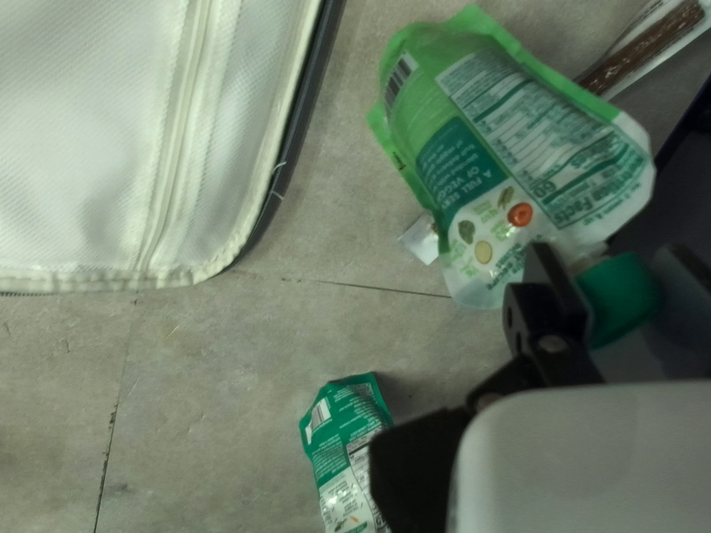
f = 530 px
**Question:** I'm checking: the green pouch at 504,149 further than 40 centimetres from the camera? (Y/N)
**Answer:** N.

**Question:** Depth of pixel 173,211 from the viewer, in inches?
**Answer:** ~10.3 inches.

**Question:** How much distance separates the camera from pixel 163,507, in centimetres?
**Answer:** ~43.0 centimetres.

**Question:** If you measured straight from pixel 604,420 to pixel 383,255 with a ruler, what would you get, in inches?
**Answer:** ~10.5 inches.

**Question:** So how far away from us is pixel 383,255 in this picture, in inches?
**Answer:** ~13.4 inches.

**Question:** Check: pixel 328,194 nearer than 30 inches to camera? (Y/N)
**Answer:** Y.

